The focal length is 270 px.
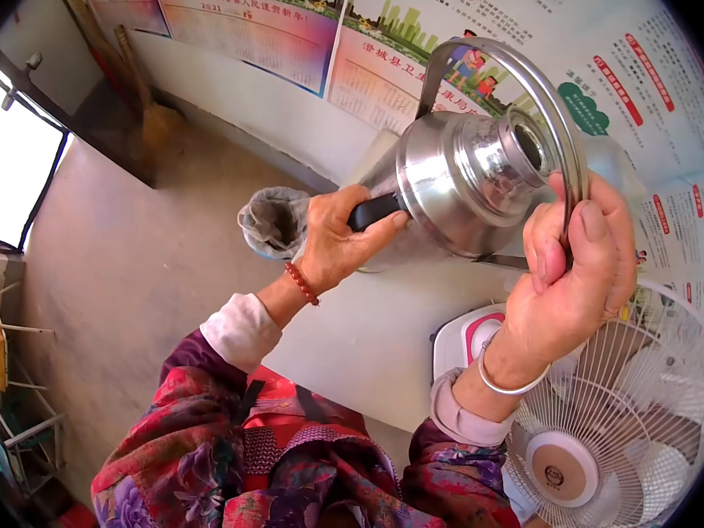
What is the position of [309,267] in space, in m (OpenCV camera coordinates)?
(-0.040, 0.003, 0.254)

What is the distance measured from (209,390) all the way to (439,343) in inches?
16.71

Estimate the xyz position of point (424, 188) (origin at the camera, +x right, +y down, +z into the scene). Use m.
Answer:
(0.057, -0.059, 0.203)

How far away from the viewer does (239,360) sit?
0.254m

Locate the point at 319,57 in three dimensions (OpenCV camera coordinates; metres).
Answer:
(-0.059, -0.415, 0.423)

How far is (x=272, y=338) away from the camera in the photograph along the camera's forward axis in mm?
275

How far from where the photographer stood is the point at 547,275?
10.5cm

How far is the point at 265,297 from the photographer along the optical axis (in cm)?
26.7

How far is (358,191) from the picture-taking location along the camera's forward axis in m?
0.227

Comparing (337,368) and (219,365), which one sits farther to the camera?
(337,368)

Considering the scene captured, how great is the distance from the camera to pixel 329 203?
223 millimetres

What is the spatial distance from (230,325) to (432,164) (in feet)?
0.792

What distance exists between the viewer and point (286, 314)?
0.270 meters

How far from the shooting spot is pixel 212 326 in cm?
25.4

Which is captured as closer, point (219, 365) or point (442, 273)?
point (219, 365)

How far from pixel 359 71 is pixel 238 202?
2.869ft

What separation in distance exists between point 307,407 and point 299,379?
7.2 centimetres

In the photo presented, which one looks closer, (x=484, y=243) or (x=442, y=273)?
(x=484, y=243)

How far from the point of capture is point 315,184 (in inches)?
45.08

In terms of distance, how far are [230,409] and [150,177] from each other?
1257mm

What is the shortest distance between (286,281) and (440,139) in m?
0.194
